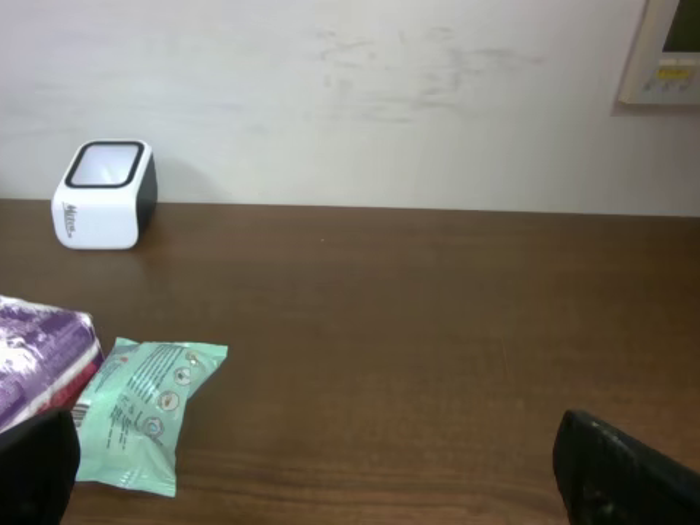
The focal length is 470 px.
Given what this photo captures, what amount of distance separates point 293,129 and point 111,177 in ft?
0.716

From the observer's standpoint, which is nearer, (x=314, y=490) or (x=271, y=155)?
(x=314, y=490)

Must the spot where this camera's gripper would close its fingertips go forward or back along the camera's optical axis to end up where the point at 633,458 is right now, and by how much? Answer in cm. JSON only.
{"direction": "back", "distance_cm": 1.8}

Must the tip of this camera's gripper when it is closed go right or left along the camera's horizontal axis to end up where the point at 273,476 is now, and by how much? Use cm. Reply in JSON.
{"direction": "left", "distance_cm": 3.8}

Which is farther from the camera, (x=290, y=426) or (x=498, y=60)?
(x=498, y=60)

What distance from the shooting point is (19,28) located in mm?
506

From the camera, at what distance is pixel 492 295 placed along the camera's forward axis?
1.518ft

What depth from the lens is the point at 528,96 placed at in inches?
22.13

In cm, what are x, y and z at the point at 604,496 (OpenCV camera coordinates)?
(4.3, 3.9, 8.3)

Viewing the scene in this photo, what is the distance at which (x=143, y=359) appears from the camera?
0.297m

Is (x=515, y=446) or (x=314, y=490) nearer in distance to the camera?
(x=314, y=490)

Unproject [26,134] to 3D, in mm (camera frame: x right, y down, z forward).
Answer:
(-412, -163, 566)

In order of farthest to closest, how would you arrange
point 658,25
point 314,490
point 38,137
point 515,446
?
point 38,137, point 658,25, point 515,446, point 314,490

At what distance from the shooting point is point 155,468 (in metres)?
0.241

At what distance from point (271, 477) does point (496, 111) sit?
475 millimetres

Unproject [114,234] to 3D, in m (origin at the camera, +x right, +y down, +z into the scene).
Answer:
(-0.253, -0.031, 0.488)

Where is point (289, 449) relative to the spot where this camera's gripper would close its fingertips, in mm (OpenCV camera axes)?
(-30, 83, 201)

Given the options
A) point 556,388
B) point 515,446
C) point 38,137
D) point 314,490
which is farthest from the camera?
point 38,137

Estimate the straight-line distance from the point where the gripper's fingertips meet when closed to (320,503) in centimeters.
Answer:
20.0

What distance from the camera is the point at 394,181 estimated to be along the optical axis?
0.611 metres

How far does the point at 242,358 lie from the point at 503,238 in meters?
0.348

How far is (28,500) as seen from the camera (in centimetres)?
7.7

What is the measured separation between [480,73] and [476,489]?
0.442 metres

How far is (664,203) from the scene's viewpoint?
0.634m

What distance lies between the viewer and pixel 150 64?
20.87 inches

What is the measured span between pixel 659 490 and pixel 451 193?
570 mm

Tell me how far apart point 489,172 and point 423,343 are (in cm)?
29.9
